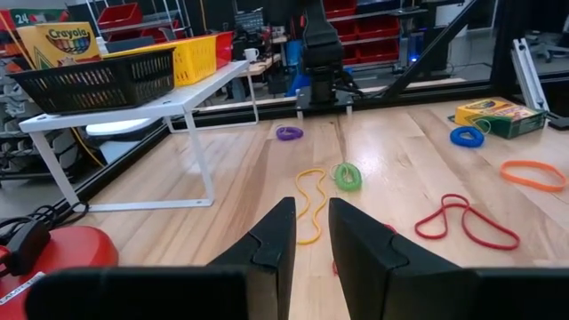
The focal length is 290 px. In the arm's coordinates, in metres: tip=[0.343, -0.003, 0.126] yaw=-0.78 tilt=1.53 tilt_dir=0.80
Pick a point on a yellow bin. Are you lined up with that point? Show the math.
Yellow bin: pixel (194, 52)
Going straight down, the gripper lands: below the picture
Error right in the picture: about -0.131 m
Error up in the picture: about 0.337 m
Picture right, in the arm's axes = (cos(yaw), sin(yaw)) = (cos(-0.78), sin(-0.78)) = (0.711, -0.703)
Picture up, in the arm's axes = (-sin(yaw), cos(yaw)) = (0.703, 0.711)
Move = error right * picture right + error up * picture up = -0.131 * (0.711, -0.703) + 0.337 * (0.703, 0.711) = (0.144, 0.332) m
Target = tip + move = (0.343, -0.003) + (0.144, 0.332) = (0.487, 0.329) m
Distance to move = sqrt(0.144^2 + 0.332^2) = 0.362 m
Lined up (within 0.02 m)? 0.362 >= 0.02, so no
